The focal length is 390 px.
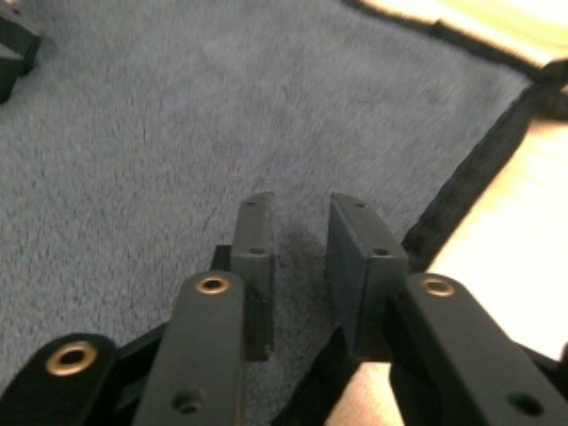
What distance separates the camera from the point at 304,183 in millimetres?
112

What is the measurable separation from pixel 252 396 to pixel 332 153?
7.7 cm

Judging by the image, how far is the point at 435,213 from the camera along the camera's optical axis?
4.47 inches

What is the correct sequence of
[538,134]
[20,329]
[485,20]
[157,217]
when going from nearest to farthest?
1. [20,329]
2. [157,217]
3. [538,134]
4. [485,20]

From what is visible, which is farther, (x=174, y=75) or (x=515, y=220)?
(x=174, y=75)

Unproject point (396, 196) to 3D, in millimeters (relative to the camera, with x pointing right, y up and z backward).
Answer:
(33, 5, -116)

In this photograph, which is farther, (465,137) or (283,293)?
(465,137)

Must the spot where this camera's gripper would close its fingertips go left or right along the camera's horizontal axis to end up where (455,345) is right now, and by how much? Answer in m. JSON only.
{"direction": "right", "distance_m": 0.019}

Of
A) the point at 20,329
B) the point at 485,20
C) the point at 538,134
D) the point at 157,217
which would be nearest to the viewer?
the point at 20,329

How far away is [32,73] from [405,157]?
0.144 meters

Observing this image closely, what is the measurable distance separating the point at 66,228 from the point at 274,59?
3.90 inches

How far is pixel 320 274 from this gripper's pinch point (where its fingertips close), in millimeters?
20

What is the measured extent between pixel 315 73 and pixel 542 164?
8.8 centimetres

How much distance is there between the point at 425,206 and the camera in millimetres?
117

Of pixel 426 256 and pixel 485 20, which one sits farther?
pixel 485 20

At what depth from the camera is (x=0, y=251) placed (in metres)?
0.101

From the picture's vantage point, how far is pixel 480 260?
0.393ft

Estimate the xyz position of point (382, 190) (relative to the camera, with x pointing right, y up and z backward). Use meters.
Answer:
(0.029, 0.006, -0.114)

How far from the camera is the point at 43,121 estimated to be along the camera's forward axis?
13.4 cm

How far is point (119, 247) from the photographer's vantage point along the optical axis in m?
0.112

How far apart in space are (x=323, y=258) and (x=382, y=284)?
29 millimetres

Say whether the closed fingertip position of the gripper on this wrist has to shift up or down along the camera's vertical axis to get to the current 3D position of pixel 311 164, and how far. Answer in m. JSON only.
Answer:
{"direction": "up", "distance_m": 0.022}

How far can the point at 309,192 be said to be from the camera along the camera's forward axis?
0.110 meters

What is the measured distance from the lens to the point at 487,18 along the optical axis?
17.9 centimetres

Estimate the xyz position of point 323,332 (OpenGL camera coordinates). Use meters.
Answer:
(0.009, -0.029, -0.092)

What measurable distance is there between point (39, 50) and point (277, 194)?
0.403 feet

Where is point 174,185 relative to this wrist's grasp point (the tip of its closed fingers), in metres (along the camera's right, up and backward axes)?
(-0.041, 0.016, -0.014)
